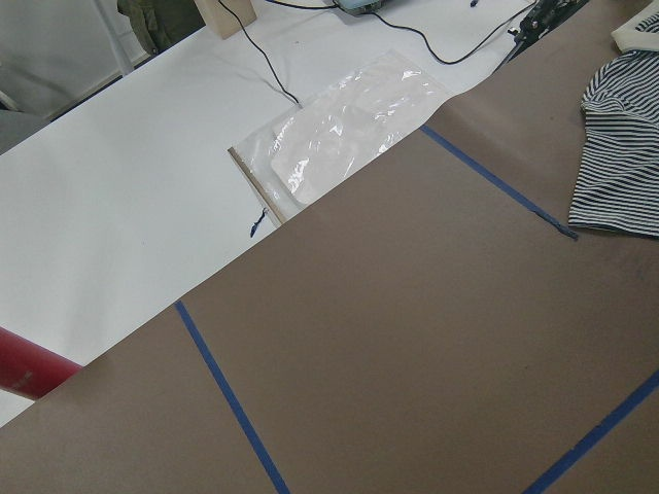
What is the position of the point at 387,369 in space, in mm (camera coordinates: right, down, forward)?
(60, 126, 500)

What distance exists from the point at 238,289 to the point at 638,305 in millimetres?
437

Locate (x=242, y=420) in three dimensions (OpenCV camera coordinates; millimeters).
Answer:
(-93, 181, 507)

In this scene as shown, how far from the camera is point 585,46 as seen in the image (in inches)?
26.41

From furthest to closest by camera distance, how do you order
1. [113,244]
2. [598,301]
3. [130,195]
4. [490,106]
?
1. [130,195]
2. [113,244]
3. [490,106]
4. [598,301]

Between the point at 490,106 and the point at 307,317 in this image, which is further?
the point at 490,106

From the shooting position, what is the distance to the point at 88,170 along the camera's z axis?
93.4 centimetres

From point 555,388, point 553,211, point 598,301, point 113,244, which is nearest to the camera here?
point 555,388

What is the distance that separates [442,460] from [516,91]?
1.605 ft

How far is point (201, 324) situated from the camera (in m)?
0.58

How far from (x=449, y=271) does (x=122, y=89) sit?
86.7 cm

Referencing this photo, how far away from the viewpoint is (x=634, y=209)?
52.9 cm

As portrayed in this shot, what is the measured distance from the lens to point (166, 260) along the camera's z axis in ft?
2.53

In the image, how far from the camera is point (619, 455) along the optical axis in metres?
0.41

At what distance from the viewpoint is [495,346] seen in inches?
19.19

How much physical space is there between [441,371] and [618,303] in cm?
19.1

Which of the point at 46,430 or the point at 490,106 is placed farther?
the point at 490,106

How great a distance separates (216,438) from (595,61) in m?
0.68

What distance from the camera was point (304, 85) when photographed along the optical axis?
92.1 centimetres

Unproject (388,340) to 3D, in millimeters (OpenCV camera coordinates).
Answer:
(63, 98, 517)

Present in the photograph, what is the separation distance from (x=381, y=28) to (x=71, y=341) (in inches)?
31.60

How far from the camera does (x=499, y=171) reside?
0.59 metres

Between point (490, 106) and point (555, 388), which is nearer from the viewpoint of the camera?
point (555, 388)
